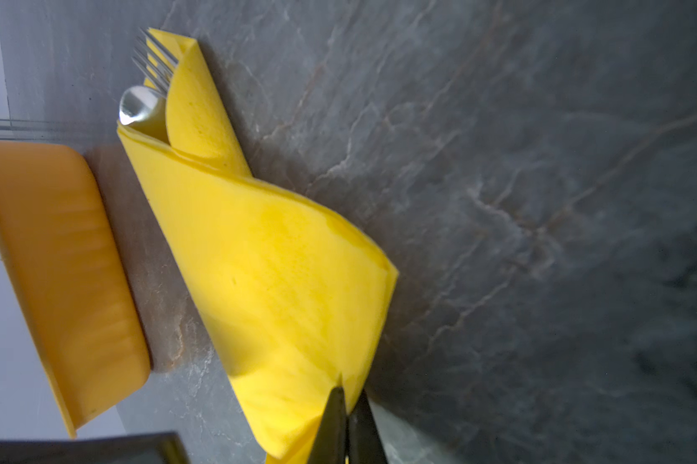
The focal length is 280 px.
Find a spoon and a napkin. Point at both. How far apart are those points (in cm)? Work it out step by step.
Spoon: at (142, 107), depth ≈ 12.7 cm
Napkin: at (289, 279), depth ≈ 9.4 cm
Offset across the image ≈ 10.0 cm
Depth offset = 12.7 - 9.4 = 3.3 cm
Straight-line distance = √(offset across the image² + depth offset²) = √(10.0² + 3.3²) = 10.5 cm
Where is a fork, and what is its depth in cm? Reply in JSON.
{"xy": [158, 70], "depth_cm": 13.5}
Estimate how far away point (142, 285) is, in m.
0.236
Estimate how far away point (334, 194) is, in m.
0.088
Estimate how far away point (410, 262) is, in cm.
7.7
